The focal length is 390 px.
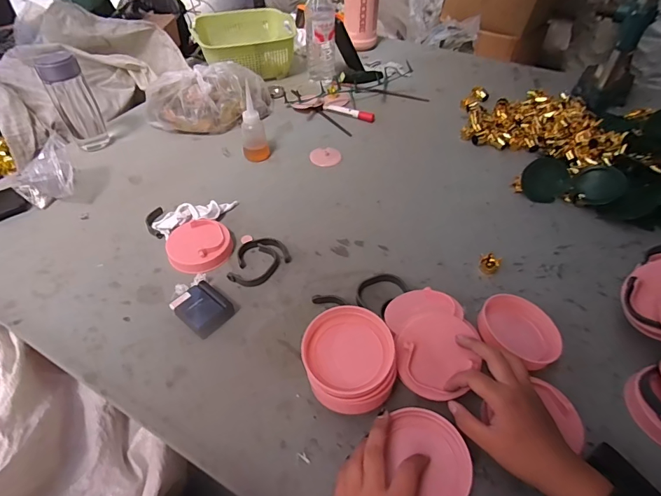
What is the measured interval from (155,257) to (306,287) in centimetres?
23.8

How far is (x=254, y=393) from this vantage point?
1.488ft

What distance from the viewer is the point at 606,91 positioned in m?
0.86

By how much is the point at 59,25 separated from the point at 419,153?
1.15m

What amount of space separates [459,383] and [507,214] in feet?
1.16

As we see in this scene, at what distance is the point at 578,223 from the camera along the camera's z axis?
65.5 centimetres

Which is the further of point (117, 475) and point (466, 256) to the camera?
point (466, 256)

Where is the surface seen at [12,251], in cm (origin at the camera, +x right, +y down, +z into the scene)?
(-49.5, 0.5, 60.8)

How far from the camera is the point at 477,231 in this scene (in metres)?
0.65

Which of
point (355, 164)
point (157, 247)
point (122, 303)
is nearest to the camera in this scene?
point (122, 303)

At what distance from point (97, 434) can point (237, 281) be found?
25.8 centimetres

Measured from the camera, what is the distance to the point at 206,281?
0.55m

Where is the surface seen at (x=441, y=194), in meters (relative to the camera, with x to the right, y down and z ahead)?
(0.201, -0.097, 0.716)

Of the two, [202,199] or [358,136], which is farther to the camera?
[358,136]

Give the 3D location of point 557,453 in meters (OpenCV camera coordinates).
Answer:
(0.200, 0.181, 0.350)

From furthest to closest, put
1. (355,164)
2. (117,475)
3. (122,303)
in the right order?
(355,164) > (122,303) > (117,475)

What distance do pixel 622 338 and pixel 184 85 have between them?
0.88 meters

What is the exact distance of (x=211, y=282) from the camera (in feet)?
1.83

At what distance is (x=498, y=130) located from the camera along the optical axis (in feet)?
2.66

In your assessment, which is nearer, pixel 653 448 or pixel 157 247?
pixel 653 448

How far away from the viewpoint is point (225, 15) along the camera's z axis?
106.1 centimetres

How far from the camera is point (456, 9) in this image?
2029mm

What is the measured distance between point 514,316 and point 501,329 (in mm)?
37
